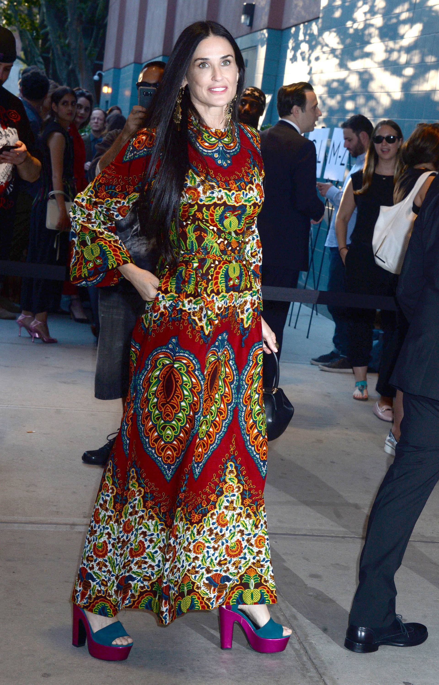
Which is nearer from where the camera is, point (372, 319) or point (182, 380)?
point (182, 380)

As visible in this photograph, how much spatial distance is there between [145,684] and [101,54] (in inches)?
1534

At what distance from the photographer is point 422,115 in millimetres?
7301

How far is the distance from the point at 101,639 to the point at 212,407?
768 millimetres

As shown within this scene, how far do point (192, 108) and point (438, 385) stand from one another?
111cm

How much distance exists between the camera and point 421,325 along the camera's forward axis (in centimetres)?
230

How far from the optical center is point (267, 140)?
187 inches

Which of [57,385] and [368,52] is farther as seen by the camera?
[368,52]

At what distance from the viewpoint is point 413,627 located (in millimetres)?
2547

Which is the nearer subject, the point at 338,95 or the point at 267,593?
the point at 267,593

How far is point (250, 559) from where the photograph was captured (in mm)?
2299

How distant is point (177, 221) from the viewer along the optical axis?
2205mm

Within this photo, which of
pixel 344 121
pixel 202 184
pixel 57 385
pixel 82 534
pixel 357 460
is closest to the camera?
pixel 202 184

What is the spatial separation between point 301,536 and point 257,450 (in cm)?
110

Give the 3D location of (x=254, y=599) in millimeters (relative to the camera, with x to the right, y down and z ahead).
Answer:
(105, 778, 2301)

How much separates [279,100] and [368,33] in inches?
174

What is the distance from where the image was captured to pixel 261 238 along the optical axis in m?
4.82

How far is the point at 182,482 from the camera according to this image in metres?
2.24

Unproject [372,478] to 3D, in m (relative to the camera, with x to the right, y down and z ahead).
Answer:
(0.82, 0.73, 4.09)

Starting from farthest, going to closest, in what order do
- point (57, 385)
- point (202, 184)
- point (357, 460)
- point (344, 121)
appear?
point (344, 121) → point (57, 385) → point (357, 460) → point (202, 184)

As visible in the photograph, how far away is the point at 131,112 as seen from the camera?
368 cm

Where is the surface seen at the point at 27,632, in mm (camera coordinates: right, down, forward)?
(-594, 900, 2355)

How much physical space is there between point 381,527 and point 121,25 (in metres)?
26.6
